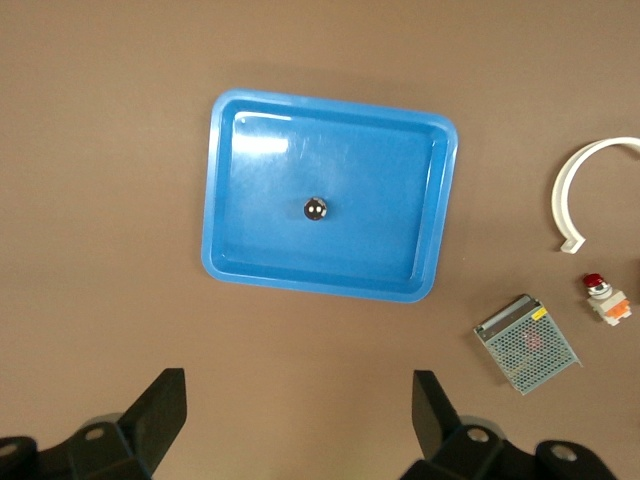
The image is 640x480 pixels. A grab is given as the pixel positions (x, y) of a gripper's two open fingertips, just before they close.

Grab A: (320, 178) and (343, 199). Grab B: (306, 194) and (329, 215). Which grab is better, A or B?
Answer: B

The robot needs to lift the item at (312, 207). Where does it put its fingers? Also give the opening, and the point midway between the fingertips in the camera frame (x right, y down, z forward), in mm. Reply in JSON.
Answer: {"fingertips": [[297, 206], [333, 208]], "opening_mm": 51, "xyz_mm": [-11, -51, 545]}

